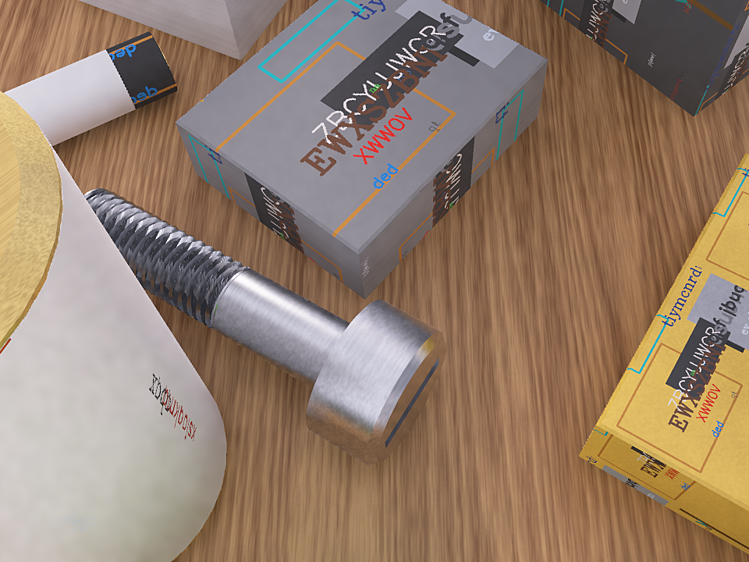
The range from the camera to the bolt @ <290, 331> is 8 in.
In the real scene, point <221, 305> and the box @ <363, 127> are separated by 3 in, point to point.
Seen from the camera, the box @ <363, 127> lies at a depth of 9 in.
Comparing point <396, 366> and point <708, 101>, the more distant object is point <708, 101>.
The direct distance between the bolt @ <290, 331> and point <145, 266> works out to 2 in.
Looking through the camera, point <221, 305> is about 8 in away.
